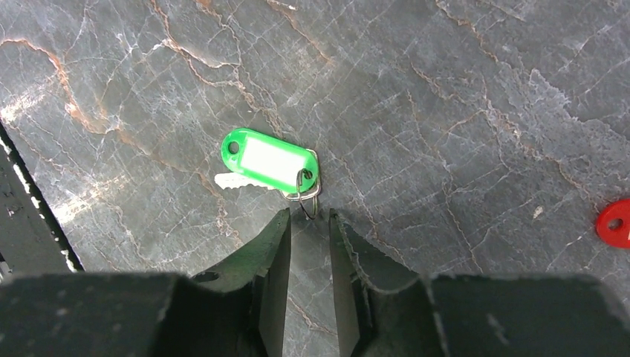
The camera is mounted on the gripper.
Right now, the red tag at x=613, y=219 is 12.9 centimeters from the gripper tips.
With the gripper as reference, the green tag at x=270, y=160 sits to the left.
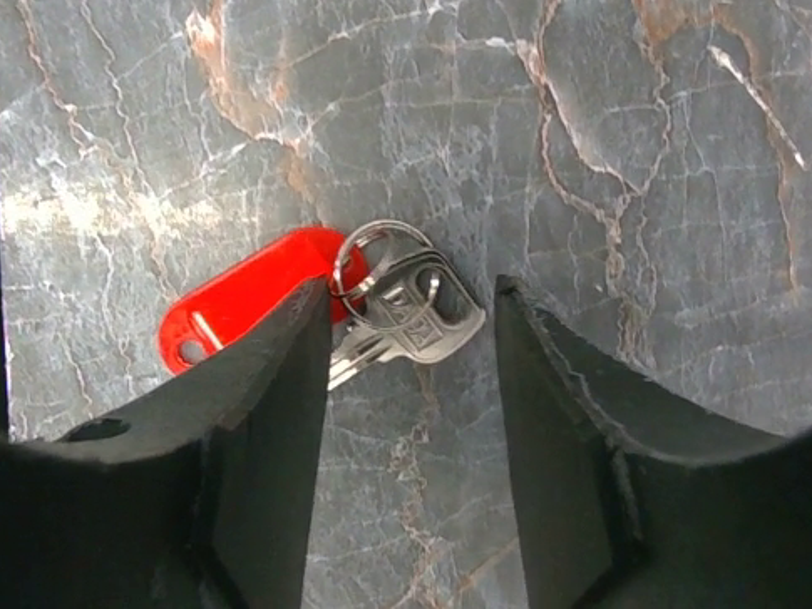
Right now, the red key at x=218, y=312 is 4.1 centimeters from the gripper tips.
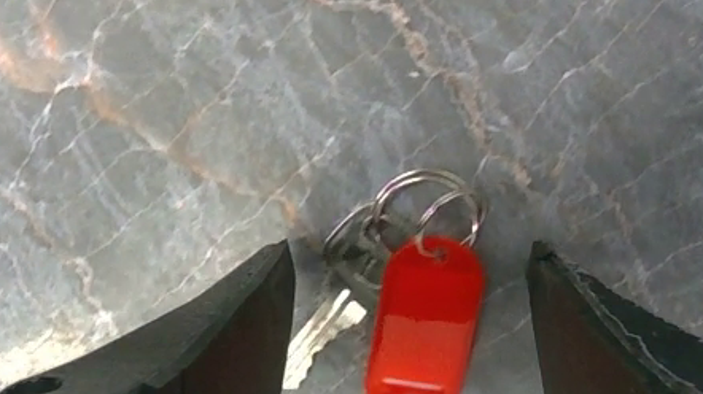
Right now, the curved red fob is 0.8 centimeters from the gripper tips.
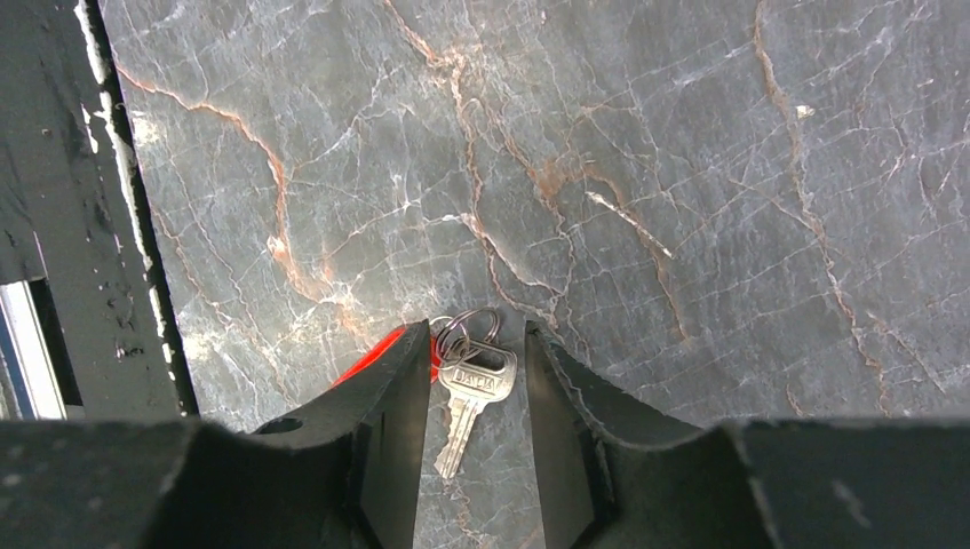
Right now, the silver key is 2.5 centimeters from the gripper tips.
